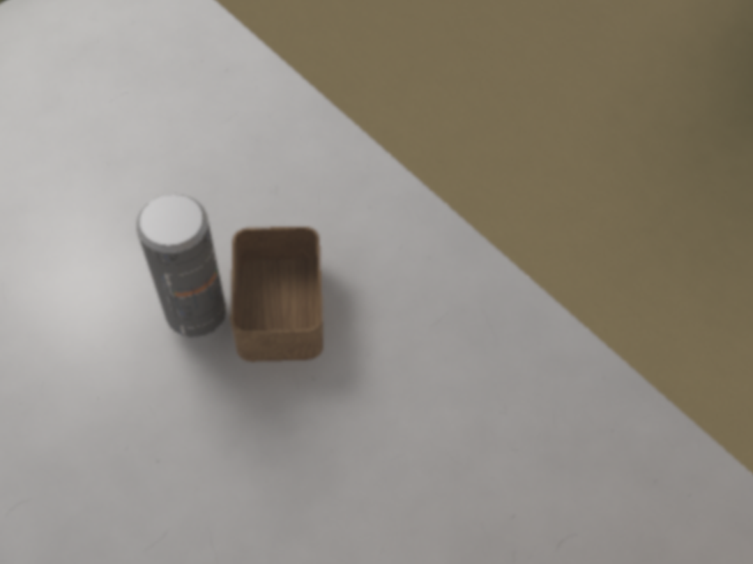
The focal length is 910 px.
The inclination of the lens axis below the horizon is 57 degrees.
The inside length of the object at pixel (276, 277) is 99 mm.
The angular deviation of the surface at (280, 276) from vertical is 90 degrees.
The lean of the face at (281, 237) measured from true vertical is 1 degree.
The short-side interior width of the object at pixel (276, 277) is 69 mm.
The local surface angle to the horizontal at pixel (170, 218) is 0 degrees.
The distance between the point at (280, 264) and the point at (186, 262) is 147 mm.
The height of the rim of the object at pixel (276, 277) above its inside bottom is 46 mm.
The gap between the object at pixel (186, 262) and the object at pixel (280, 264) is 8 mm.
